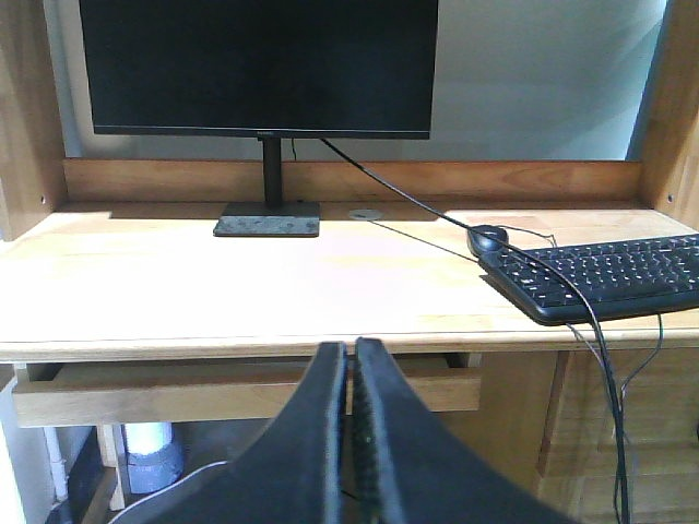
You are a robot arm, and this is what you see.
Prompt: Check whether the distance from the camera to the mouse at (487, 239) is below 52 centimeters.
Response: no

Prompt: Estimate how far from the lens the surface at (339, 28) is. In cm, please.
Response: Looks like 83.4 centimeters.

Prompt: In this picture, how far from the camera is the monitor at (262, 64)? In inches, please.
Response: 33.3 inches or so.

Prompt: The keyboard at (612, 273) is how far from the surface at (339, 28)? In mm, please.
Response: I'd say 529 millimeters.

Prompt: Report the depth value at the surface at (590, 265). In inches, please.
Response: It's 29.2 inches away.

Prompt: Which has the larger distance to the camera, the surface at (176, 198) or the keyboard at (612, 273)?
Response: Looks like the surface at (176, 198).

